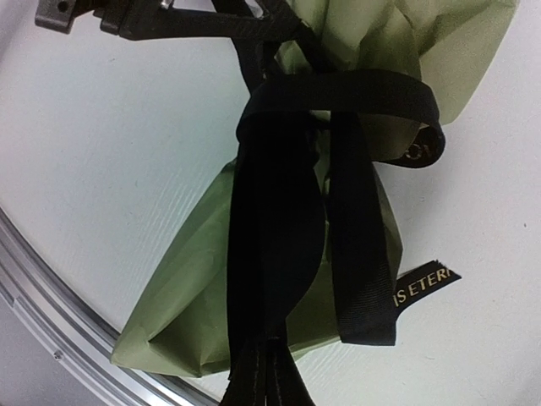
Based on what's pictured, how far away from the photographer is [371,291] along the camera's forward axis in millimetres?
108

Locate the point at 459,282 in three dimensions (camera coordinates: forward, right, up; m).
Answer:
(0.190, 0.155, -0.062)

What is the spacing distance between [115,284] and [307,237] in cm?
20.5

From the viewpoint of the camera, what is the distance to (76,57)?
21.8cm

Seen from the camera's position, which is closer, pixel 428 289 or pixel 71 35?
pixel 428 289

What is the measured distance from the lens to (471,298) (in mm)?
189

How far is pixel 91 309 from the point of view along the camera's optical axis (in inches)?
9.42

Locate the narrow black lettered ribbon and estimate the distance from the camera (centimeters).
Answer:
[280,211], 10.8 centimeters

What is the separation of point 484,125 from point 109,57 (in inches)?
12.59

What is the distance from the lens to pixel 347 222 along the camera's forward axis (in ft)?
0.38

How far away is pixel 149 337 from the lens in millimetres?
125

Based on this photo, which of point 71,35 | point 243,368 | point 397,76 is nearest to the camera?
point 243,368

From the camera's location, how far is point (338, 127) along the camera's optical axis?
12.9 cm

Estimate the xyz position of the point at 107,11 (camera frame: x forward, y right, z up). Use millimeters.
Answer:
(85, -61, 75)

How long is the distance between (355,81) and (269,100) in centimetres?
3.5

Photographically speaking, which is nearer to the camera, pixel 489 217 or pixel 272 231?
pixel 272 231

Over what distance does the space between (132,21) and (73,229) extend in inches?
8.46

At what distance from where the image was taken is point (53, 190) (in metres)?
0.23
